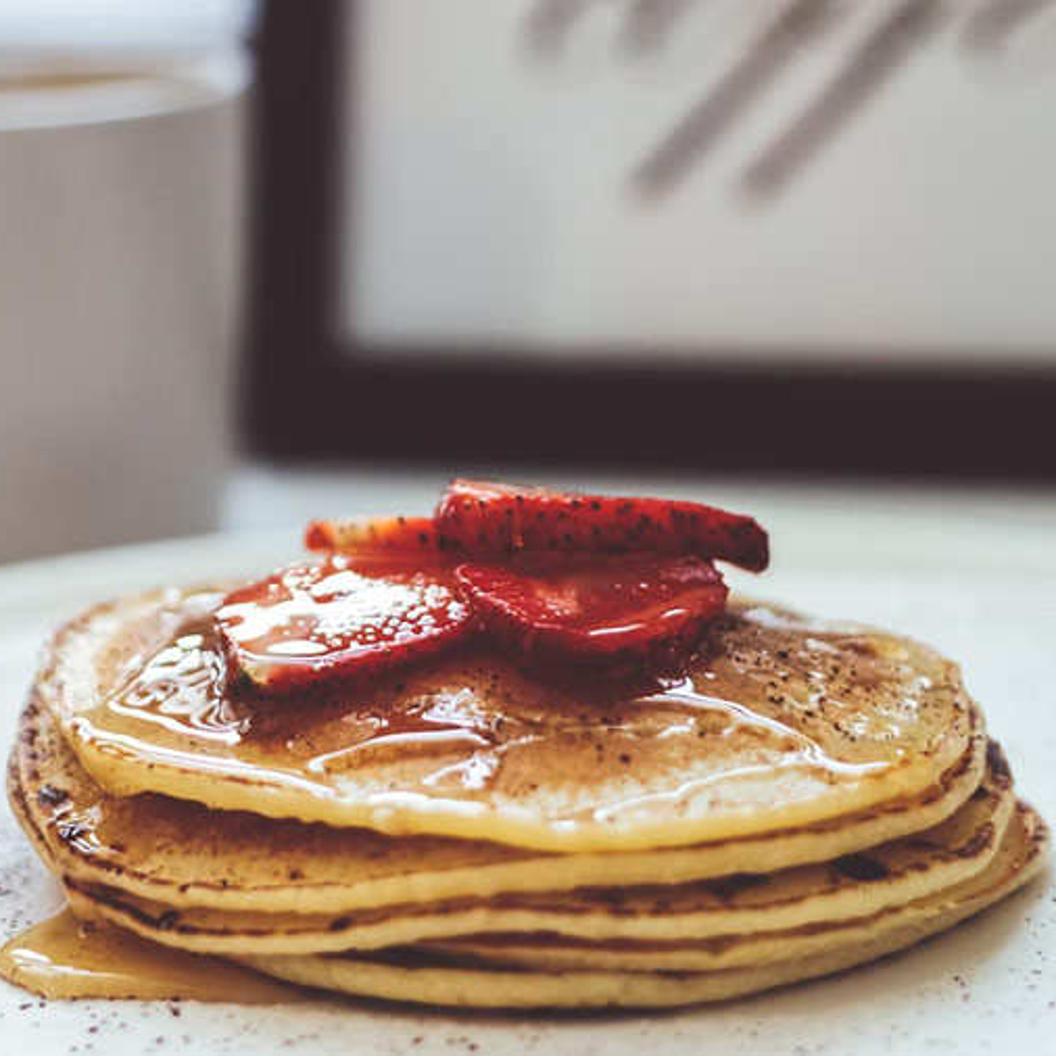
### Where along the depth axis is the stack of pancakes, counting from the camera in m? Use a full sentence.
The distance between the lens and the stack of pancakes is 0.305 m.

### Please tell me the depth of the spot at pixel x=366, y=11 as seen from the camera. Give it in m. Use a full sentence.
Along the camera's viewing axis, the spot at pixel x=366, y=11 is 0.524 m out.

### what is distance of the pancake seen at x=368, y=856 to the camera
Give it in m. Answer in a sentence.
The camera's distance to the pancake seen at x=368, y=856 comes out to 0.311 m.

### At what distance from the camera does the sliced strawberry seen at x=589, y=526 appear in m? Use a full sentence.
The estimated depth of the sliced strawberry seen at x=589, y=526 from the camera is 0.338 m.

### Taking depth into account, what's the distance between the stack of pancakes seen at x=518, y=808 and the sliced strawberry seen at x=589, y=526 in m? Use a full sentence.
The straight-line distance between the stack of pancakes seen at x=518, y=808 and the sliced strawberry seen at x=589, y=526 is 0.047 m.

